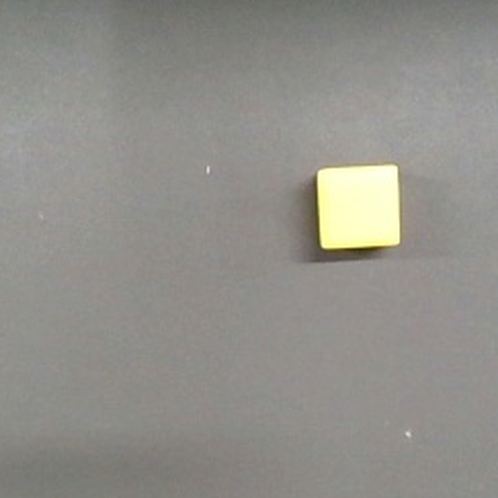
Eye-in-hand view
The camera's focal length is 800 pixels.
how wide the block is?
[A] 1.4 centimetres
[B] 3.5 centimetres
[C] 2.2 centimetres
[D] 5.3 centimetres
[D]
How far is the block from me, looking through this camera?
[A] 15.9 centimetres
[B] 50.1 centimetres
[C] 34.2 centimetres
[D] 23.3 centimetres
[B]
